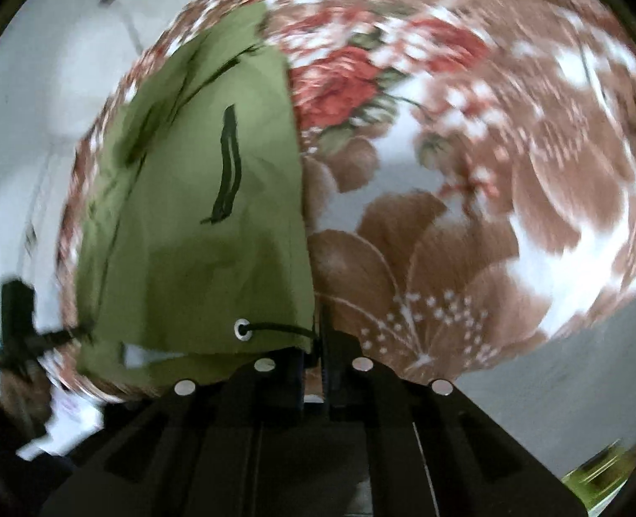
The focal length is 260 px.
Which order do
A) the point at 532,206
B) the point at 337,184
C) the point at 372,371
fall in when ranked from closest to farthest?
the point at 372,371
the point at 532,206
the point at 337,184

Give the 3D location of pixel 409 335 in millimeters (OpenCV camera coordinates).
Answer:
(59, 50, 154)

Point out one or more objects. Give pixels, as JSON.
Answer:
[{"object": "pale floor", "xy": [523, 372]}]

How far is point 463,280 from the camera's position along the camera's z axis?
0.142 meters

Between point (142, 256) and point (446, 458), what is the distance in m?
0.321

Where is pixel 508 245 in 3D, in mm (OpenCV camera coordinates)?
(120, -8, 130)

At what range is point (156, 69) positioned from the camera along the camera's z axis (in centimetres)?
59.1

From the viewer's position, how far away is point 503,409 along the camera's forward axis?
1.461 ft

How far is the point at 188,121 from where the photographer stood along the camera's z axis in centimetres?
29.7

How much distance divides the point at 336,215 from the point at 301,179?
4.5 centimetres

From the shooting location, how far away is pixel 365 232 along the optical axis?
172 mm

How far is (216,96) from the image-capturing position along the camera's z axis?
27.8 centimetres

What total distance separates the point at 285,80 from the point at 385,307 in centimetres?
24.9

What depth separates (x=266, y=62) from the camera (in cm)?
24.9

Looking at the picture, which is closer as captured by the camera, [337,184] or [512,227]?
[512,227]

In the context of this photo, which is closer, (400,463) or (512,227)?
(400,463)

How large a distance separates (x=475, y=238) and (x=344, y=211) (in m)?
0.092

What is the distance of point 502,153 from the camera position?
5.44 inches
